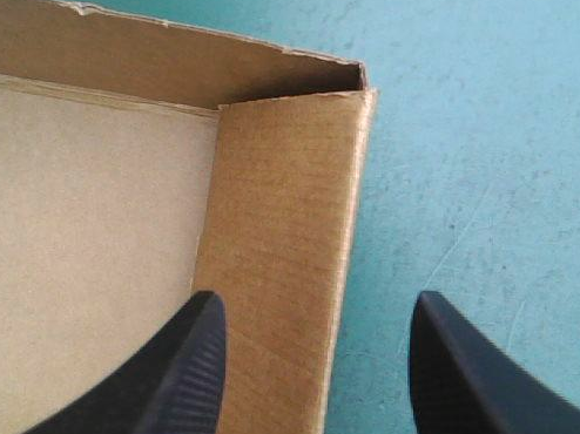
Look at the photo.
Query: Tell me the distance from the camera to the surface at (385, 402). Use cm.
Result: 28.6 cm
Query: Camera distance of the surface at (330, 238)? Use cm.
Result: 18.0 cm
Query: Of the surface at (424, 218) and the surface at (437, 392), which one is farther from the camera?
Result: The surface at (424, 218)
Query: Give me the depth of the surface at (81, 327). Use cm.
Result: 29.7 cm
Query: how far is the surface at (437, 392) from the surface at (81, 327) in real life
Use cm.
Result: 23.5 cm
Query: How far away does the surface at (489, 426) sit from the point where this was shot? Use cm.
Result: 7.5 cm
Query: what is distance of the surface at (459, 14) to the camera
Use cm.
Result: 28.9 cm
